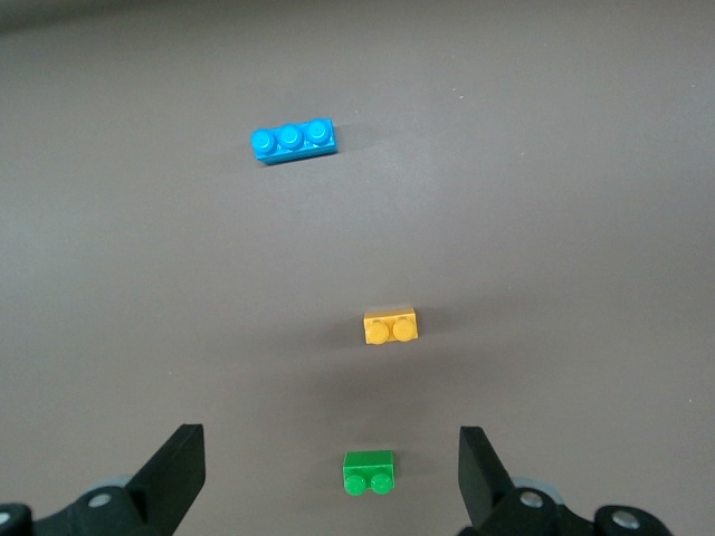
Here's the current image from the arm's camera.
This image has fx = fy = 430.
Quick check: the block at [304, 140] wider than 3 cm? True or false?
true
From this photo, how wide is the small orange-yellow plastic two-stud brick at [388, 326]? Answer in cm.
3.4 cm
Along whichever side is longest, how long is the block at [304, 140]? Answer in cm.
9.4 cm
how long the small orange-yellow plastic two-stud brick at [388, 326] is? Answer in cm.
6.0 cm
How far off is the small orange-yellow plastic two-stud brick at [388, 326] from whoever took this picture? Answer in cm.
51.3 cm
